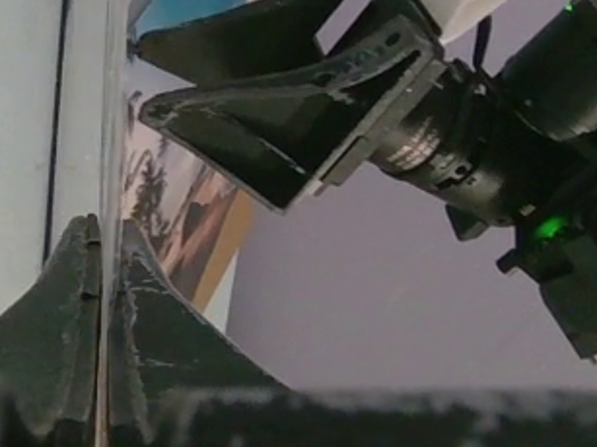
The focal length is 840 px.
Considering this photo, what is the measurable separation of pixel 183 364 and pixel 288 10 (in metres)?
0.346

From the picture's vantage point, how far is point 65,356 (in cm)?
8.3

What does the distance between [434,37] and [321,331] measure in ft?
2.043

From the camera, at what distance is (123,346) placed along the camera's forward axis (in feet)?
0.290

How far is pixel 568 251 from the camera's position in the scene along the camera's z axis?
0.430 meters

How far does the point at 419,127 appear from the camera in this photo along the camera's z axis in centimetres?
39.9

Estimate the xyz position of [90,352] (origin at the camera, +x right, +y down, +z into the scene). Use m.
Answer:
(-0.022, 0.014, 0.087)

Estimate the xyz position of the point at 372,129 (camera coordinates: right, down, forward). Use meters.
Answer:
(0.030, -0.041, 0.373)

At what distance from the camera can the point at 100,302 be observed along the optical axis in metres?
0.102

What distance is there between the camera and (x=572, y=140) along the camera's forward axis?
42.2cm

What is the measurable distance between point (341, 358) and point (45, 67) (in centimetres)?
65.9

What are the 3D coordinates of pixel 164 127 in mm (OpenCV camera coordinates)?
(-59, -42, 362)

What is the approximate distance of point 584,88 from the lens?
403 mm

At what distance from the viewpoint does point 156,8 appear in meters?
0.480

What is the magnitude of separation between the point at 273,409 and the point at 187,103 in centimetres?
32.9

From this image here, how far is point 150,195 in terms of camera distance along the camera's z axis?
542 millimetres
